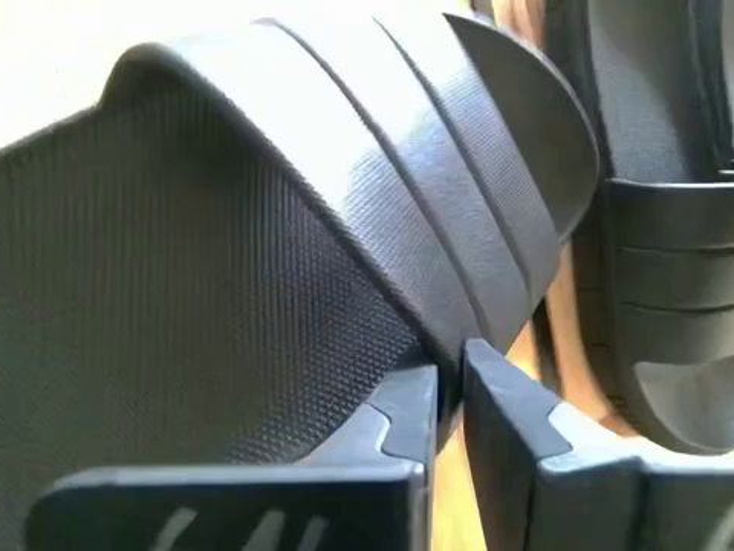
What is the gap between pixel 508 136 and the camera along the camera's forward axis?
0.131 metres

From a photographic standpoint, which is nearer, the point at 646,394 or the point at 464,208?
the point at 464,208

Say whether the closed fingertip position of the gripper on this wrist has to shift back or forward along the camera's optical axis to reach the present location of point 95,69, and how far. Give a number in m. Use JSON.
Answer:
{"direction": "forward", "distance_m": 0.031}

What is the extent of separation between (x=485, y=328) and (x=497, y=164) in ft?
0.142

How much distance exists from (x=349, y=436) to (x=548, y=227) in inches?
3.80

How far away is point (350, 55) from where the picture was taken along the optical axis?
10.9cm

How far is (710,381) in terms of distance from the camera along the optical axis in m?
0.229

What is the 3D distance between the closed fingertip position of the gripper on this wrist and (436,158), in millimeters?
46

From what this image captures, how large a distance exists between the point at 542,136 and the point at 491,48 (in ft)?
0.103

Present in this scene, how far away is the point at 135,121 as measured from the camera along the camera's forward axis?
0.333 ft

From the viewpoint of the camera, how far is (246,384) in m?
0.101

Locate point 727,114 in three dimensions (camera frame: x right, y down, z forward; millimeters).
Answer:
(184, -83, 238)

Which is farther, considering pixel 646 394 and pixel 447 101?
pixel 646 394

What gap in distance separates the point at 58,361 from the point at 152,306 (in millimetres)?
20

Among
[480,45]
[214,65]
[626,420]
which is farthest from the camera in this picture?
[626,420]

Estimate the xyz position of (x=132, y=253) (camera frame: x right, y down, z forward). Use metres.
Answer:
(-0.045, -0.004, 0.100)

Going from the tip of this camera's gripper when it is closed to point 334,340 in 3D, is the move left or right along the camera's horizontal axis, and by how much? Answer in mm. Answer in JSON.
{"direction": "left", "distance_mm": 26}

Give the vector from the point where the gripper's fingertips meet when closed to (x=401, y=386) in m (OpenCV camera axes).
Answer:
(-0.013, 0.000, -0.027)

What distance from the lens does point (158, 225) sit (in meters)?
0.101

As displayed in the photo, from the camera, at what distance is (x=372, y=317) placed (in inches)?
3.96

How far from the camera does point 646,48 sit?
0.218 m

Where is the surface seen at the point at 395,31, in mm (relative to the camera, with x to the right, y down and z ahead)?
(7, -58, 118)

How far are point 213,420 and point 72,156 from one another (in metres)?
0.058

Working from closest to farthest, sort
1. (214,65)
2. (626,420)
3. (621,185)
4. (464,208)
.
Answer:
(214,65), (464,208), (621,185), (626,420)

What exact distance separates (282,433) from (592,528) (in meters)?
0.068

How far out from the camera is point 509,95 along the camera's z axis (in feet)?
0.489

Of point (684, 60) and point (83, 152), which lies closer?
point (83, 152)
